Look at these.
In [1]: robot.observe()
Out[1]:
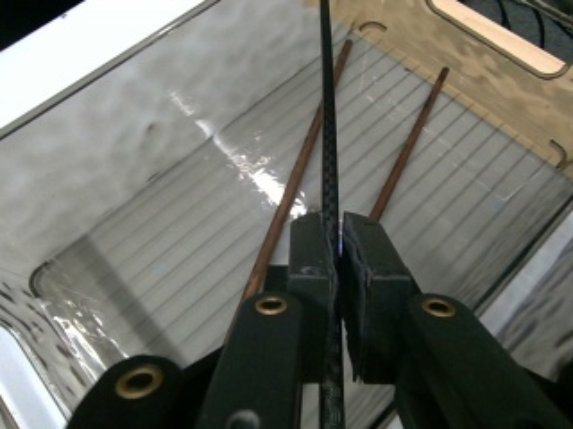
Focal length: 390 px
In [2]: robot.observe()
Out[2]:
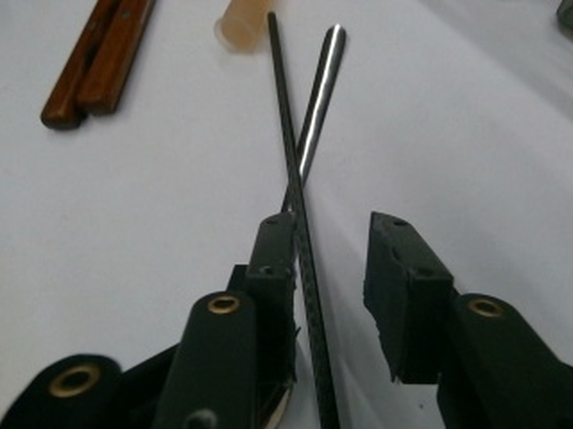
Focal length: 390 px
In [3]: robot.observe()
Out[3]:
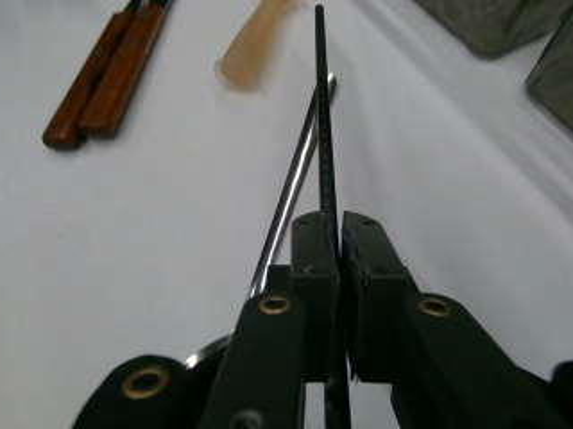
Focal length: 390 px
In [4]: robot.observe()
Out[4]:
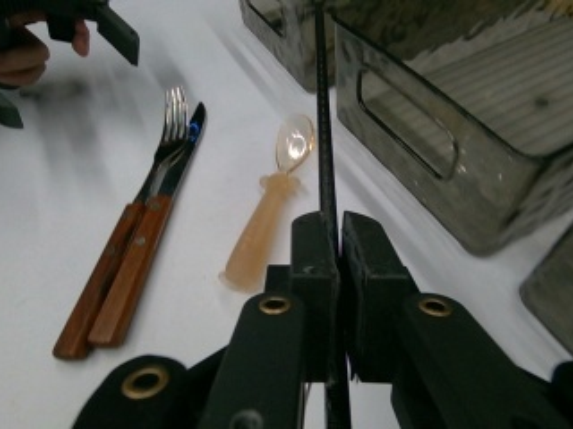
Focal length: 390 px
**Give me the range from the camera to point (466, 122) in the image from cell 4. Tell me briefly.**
0.167 m.

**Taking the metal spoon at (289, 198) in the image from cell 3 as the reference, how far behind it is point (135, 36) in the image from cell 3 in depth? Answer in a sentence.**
Point (135, 36) in the image from cell 3 sits 0.050 m further back.

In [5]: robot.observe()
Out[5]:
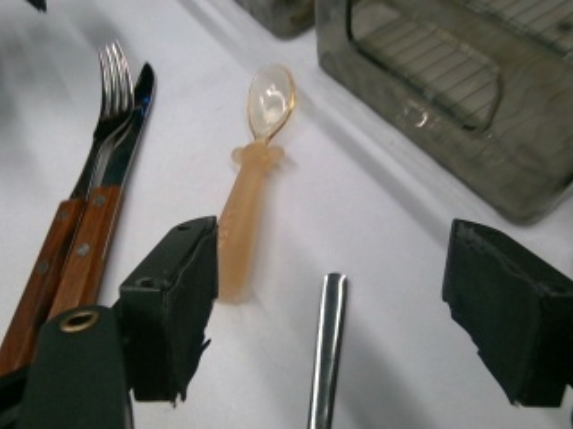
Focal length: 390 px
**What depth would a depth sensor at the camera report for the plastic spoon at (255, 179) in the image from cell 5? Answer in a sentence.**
That's 0.181 m.

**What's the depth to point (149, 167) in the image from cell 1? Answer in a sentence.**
Its depth is about 0.205 m.

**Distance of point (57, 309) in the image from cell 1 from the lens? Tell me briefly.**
0.189 m or so.

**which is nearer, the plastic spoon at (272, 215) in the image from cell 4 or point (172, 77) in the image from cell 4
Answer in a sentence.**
The closer one is the plastic spoon at (272, 215) in the image from cell 4.

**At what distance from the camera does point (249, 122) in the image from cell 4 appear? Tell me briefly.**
About 0.301 m from the camera.

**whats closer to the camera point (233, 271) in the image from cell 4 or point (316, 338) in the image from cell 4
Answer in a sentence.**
Point (316, 338) in the image from cell 4 is in front.

